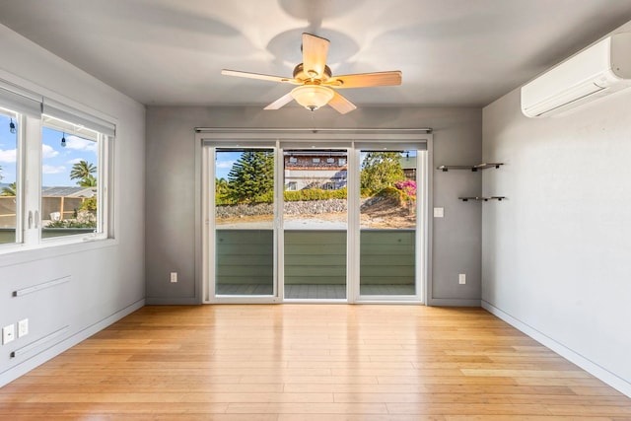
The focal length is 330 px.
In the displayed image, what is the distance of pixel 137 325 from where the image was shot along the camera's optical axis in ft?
10.5

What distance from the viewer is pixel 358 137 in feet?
12.6

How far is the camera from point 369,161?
13.1 feet

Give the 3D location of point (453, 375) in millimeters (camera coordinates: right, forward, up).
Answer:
(983, 2330, -1177)

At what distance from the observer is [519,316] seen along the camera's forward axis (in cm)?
320

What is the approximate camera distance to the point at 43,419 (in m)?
1.85

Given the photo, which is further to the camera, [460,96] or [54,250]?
[460,96]

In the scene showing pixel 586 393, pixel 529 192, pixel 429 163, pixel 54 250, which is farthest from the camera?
pixel 429 163

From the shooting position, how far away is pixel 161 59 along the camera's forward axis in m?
2.62

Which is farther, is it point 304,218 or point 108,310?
point 304,218

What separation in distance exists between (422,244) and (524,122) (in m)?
1.65

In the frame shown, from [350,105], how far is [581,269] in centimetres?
219

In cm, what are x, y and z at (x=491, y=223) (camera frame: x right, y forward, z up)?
(198, 366, -14)

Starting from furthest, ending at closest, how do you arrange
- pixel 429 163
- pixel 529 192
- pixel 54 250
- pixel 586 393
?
pixel 429 163 > pixel 529 192 > pixel 54 250 > pixel 586 393

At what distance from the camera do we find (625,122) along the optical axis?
212 cm

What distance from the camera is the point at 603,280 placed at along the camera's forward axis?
2.29m

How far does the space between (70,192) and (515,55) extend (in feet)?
12.8

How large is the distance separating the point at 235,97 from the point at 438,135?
7.77 feet

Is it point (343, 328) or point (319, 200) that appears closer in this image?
point (343, 328)

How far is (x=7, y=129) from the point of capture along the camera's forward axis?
230cm

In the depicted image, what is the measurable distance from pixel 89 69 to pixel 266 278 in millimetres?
2722

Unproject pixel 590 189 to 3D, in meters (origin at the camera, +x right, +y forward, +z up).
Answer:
(2.02, 2.40, 0.15)

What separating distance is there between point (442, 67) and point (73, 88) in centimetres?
314
